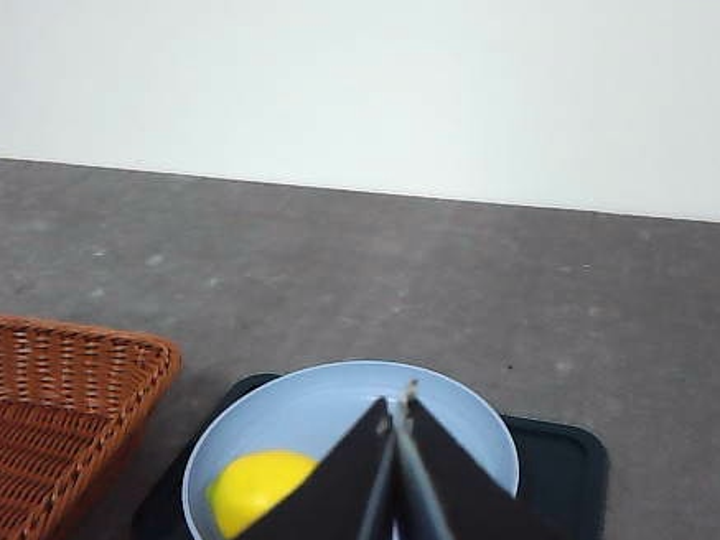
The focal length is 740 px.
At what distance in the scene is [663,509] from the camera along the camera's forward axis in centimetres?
43.9

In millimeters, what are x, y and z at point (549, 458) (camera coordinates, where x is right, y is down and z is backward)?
(123, 122, -475)

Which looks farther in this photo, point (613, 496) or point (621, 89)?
point (621, 89)

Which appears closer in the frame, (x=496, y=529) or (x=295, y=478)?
(x=496, y=529)

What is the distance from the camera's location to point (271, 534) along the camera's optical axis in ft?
0.276

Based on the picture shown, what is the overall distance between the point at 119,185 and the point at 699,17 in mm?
657

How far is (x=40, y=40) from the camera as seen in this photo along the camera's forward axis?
903 mm

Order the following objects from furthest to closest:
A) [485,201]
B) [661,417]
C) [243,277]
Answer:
1. [485,201]
2. [243,277]
3. [661,417]

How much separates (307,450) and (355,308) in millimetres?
184

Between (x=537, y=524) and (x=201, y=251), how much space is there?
27.36 inches

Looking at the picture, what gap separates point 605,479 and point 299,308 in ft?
0.992

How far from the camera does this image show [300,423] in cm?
50.2

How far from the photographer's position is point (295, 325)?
24.88 inches

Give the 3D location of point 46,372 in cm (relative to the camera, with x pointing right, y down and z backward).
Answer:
(-22.2, 7.3, -54.1)

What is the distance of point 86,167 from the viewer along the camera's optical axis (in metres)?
0.965

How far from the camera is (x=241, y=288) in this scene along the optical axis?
2.256 feet

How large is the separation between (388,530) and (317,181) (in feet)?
2.557

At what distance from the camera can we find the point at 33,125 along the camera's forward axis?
0.969 meters

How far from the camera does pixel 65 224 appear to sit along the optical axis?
82.2 cm

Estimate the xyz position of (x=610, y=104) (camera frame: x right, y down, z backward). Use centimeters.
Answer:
(24.9, -16.5, -72.9)

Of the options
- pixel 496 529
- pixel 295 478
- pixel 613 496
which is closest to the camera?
pixel 496 529

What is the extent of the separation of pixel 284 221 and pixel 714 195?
1.459ft

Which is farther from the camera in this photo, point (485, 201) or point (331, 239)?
point (485, 201)
